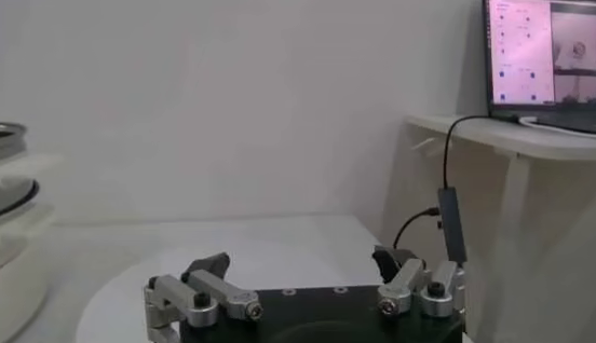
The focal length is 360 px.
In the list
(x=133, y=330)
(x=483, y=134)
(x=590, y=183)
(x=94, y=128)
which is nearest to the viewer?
(x=133, y=330)

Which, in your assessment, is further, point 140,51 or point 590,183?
point 590,183

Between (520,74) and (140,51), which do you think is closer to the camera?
(140,51)

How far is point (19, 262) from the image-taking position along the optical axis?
38.2 centimetres

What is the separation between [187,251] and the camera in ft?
1.897

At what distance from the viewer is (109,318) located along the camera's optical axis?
1.295 feet

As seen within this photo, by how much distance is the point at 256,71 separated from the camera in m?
0.711

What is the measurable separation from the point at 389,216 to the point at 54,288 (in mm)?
694

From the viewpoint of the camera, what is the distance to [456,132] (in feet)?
2.047

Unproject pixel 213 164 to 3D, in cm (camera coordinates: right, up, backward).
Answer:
(-17.8, 1.5, -74.0)

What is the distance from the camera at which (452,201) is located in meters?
0.613

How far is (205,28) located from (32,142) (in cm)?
39.0

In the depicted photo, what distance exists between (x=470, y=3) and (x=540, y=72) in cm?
20.8

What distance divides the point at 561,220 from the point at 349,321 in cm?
90.0

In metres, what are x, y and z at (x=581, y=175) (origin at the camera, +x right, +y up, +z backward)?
(0.637, -0.009, -0.819)

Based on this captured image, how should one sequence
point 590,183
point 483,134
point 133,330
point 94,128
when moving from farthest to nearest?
point 590,183 > point 94,128 > point 483,134 > point 133,330

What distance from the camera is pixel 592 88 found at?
2.601 feet

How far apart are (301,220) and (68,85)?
528mm

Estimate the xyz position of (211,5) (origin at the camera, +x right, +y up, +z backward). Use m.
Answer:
(-0.163, 0.309, -0.657)

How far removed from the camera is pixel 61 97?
632 millimetres

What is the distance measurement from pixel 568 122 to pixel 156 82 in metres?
0.852

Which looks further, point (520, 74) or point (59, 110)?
point (520, 74)

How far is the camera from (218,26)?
67.0 cm
